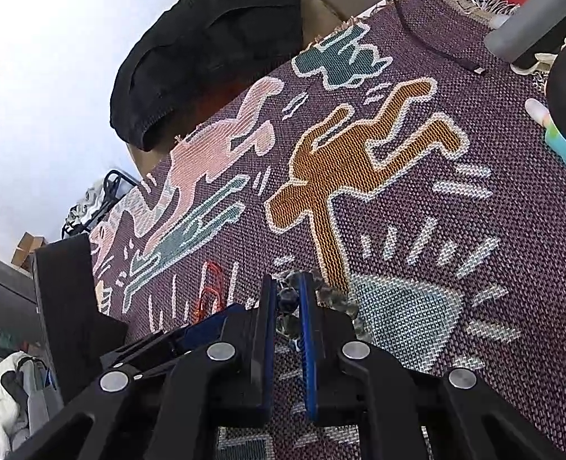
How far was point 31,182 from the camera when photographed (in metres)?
1.843

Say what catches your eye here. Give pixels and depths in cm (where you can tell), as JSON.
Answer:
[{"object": "dark beaded bracelet", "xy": [333, 298]}, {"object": "patterned purple cloth", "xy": [564, 297], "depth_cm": 12.9}]

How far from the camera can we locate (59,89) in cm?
146.4

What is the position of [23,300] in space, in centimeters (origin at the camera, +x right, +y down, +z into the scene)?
(-228.2, 68.6, 238.3)

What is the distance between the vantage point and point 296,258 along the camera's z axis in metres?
0.265

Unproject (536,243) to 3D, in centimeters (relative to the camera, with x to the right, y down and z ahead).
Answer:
(13.8, 1.1, 15.2)

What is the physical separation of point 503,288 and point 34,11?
198.4cm

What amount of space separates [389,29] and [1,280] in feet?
10.422

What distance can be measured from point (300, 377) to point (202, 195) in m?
0.265

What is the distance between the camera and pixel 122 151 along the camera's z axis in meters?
1.837

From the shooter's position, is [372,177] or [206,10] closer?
[372,177]

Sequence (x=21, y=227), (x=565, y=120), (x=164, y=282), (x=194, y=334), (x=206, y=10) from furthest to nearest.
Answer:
(x=21, y=227), (x=206, y=10), (x=164, y=282), (x=194, y=334), (x=565, y=120)

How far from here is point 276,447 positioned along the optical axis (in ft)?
0.631

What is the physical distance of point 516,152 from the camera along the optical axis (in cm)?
18.0

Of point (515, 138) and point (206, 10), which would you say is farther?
point (206, 10)

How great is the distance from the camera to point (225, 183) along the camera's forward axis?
388 millimetres

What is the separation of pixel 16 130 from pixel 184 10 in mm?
1732

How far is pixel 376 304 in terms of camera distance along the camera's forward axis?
20.2 centimetres
